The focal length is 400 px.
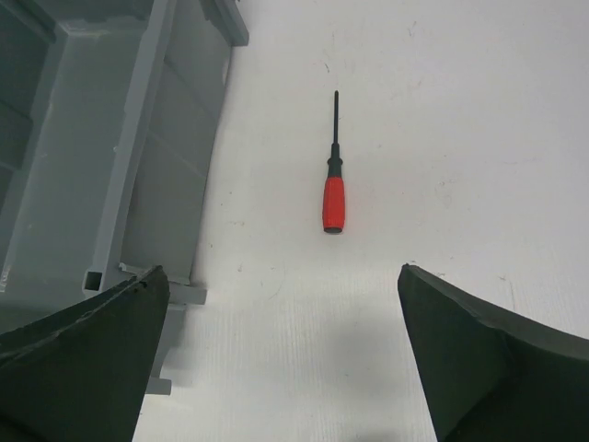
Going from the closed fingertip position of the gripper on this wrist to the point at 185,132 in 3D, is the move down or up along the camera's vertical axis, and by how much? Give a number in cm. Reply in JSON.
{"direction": "up", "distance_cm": 10.5}

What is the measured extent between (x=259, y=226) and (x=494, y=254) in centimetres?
23.7

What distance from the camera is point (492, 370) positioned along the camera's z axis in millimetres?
84

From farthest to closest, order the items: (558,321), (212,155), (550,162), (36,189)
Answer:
1. (36,189)
2. (212,155)
3. (550,162)
4. (558,321)

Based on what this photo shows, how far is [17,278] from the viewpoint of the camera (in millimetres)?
473

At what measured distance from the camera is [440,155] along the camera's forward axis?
41.5cm

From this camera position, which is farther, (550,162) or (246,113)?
(246,113)

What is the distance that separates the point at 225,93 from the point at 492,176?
315mm

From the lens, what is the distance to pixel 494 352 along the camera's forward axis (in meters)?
0.083

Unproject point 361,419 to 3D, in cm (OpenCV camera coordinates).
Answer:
(6.2, 18.6, 36.9)

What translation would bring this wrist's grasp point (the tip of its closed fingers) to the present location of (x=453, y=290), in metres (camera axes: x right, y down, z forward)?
(0.050, 0.001, -0.034)

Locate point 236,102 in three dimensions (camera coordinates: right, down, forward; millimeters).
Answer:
(-70, -142, 476)

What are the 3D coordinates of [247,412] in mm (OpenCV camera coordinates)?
(-47, 189, 390)

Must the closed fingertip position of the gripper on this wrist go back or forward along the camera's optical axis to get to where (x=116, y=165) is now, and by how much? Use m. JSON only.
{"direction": "forward", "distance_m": 0.138}

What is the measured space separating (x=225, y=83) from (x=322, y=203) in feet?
0.631

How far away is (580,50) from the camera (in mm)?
415

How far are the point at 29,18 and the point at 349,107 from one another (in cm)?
42.6

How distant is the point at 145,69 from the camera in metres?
0.303

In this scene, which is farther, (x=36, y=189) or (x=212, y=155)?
(x=36, y=189)

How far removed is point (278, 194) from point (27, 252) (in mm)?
321

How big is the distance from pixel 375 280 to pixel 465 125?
187 mm

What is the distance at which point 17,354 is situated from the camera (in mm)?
69

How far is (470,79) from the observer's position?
1.407 ft

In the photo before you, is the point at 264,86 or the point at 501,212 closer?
the point at 501,212

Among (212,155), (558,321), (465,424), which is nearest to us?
(465,424)

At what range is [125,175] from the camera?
0.285 metres

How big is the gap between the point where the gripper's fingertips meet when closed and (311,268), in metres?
0.265
